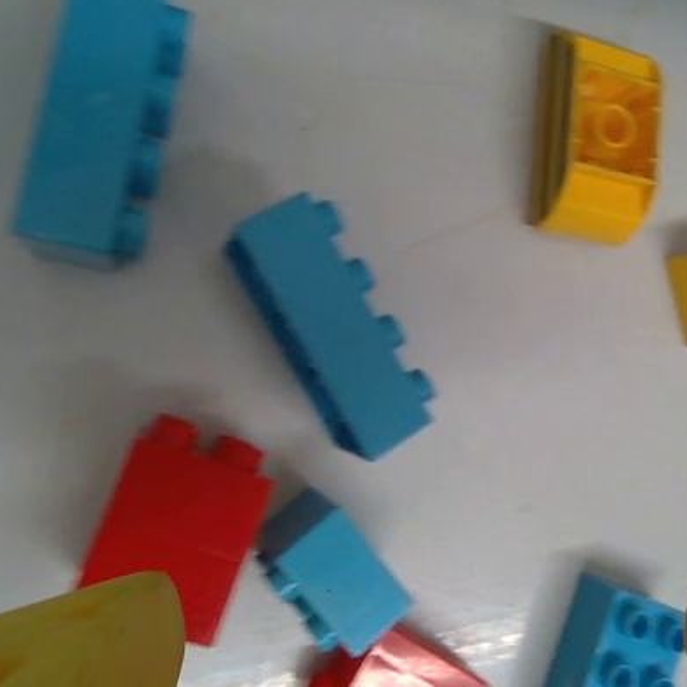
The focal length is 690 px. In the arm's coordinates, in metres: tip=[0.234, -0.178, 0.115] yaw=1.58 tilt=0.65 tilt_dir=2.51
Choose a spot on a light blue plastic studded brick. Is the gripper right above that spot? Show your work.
Light blue plastic studded brick: at (334, 571)
Going straight down, the gripper lands at: (306, 519)
Gap right in the image ≈ 0.006 m
Gap up in the image ≈ -0.012 m
Image right, in the arm's axes = (cos(yaw), sin(yaw)) = (cos(1.58), sin(1.58)) = (-0.009, 1.000)
Image up, in the arm's axes = (-sin(yaw), cos(yaw)) = (-1.000, -0.009)
Move = gap right × image right + gap up × image up = 0.006 × (-0.009, 1.000) + (-0.012) × (-1.000, -0.009) = (0.012, 0.006) m
Goal = tip + move = (0.234, -0.178) + (0.012, 0.006) = (0.246, -0.172) m
Length of the move = √(0.012² + 0.006²) = 0.013 m
Lined up (within 0.02 m)? 0.013 < 0.02, so yes
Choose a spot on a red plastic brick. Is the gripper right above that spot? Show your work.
Red plastic brick: at (178, 519)
Going straight down, the gripper lands at: (306, 519)
Gap right in the image ≈ -0.029 m
Gap up in the image ≈ 0.002 m
Image right, in the arm's axes = (cos(yaw), sin(yaw)) = (cos(1.58), sin(1.58)) = (-0.009, 1.000)
Image up, in the arm's axes = (-sin(yaw), cos(yaw)) = (-1.000, -0.009)
Move = gap right × image right + gap up × image up = -0.029 × (-0.009, 1.000) + 0.002 × (-1.000, -0.009) = (-0.002, -0.029) m
Goal = tip + move = (0.234, -0.178) + (-0.002, -0.029) = (0.232, -0.207) m
Length of the move = √((-0.002)² + (-0.029)²) = 0.029 m
Lined up (within 0.02 m)? 0.029 ≥ 0.02, so no
